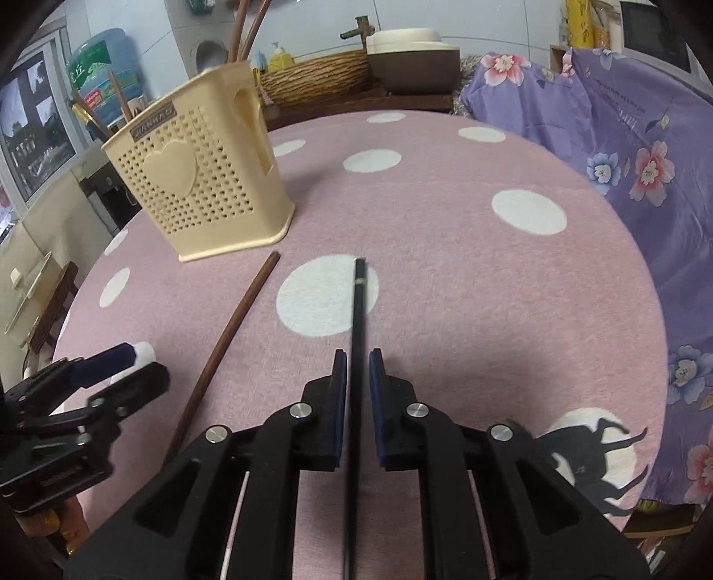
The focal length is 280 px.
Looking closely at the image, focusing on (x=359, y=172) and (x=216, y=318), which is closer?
(x=216, y=318)

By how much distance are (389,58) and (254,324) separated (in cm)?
65.0

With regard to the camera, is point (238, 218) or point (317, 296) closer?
point (317, 296)

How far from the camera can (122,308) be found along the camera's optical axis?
22.7 cm

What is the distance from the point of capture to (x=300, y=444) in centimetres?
6.7

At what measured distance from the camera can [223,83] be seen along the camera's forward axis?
126 mm

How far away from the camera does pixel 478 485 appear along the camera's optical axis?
0.058 metres

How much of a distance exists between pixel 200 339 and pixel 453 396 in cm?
17.2

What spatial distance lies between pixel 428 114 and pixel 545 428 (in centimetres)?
49.4

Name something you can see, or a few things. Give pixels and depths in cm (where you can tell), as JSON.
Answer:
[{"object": "black chopstick", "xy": [359, 304], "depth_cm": 16.9}, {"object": "purple flowered cloth", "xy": [624, 134]}, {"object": "wicker basket", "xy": [317, 80], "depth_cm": 58.9}, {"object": "pot", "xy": [415, 58], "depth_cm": 45.3}]

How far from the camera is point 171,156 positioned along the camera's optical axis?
156mm

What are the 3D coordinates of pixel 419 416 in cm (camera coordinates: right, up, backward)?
(1.8, -3.8, -7.4)

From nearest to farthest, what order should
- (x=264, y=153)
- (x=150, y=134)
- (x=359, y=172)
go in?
(x=150, y=134), (x=264, y=153), (x=359, y=172)

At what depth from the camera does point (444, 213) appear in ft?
0.701

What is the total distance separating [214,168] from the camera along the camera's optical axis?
0.171 metres

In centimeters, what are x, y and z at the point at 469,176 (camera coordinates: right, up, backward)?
(11.4, 11.3, -24.6)

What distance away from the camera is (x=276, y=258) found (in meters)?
0.212

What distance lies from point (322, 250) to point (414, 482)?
17.0 centimetres
